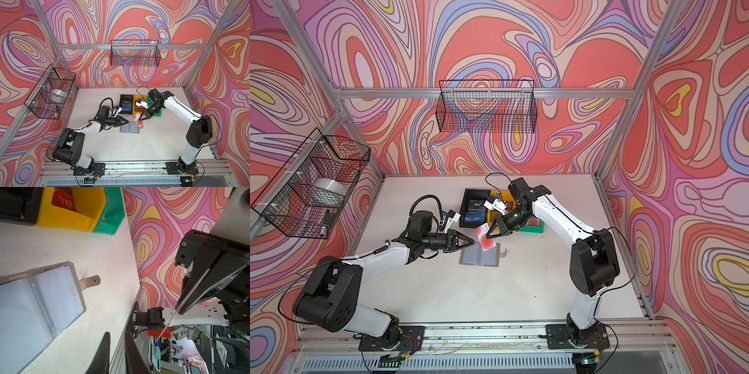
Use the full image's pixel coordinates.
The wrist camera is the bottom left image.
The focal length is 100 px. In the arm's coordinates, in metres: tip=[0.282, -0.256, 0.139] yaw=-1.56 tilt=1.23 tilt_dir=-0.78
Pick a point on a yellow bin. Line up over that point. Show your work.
Yellow bin: at (70, 219)
Going straight down, the gripper lands at: (38, 328)
Offset right in the picture ≈ 0.003 m
Offset up in the picture ≈ 0.161 m
Picture right, in the arm's axes = (cos(yaw), sin(yaw)) = (cos(-1.56), sin(-1.56)) = (0.011, -1.000)
Picture up, in the arm's axes = (-sin(yaw), cos(yaw)) = (1.000, 0.011)
Move = offset right × picture right + offset up × picture up = 0.003 × (0.011, -1.000) + 0.161 × (1.000, 0.011) = (0.161, -0.001) m
New position = tip + move = (0.282, -0.256) + (0.161, -0.001) = (0.443, -0.257) m
Distance to move = √(0.161² + (-0.001)²) = 0.161 m
Lined up already (within 0.02 m)? 0.161 ≥ 0.02, so no
